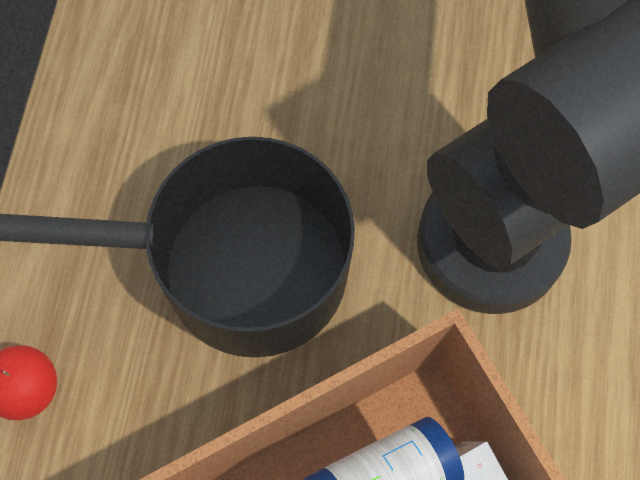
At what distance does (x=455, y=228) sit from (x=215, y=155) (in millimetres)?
214

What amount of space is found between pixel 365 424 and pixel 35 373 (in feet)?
0.907

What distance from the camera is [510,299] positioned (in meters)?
0.816

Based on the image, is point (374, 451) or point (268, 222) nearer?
point (374, 451)

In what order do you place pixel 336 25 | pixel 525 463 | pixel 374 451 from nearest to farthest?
pixel 374 451 → pixel 525 463 → pixel 336 25

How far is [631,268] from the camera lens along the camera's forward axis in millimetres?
864

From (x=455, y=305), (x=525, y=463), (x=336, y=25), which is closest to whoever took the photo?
(x=525, y=463)

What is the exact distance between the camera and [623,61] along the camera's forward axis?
1.731 feet

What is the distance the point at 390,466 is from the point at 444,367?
17.5cm

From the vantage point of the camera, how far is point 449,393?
32.24 inches

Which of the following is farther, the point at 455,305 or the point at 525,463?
the point at 455,305

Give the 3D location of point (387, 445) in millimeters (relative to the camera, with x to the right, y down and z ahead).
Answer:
(47, 145, 670)

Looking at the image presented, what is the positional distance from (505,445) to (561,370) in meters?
0.113

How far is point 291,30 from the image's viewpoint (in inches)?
37.45

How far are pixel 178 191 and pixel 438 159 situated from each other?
0.239 meters

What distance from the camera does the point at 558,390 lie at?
2.702 feet

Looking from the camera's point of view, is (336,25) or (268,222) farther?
(336,25)

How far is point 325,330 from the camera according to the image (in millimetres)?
841

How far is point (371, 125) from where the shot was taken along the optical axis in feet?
2.998

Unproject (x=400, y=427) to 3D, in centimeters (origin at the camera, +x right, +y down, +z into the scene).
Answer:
(6.8, 15.9, 80.8)

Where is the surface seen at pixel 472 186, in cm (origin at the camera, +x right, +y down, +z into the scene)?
(10.9, -3.8, 67.9)

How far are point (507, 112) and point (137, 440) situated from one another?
433 millimetres

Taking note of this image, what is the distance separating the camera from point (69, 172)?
2.934 feet
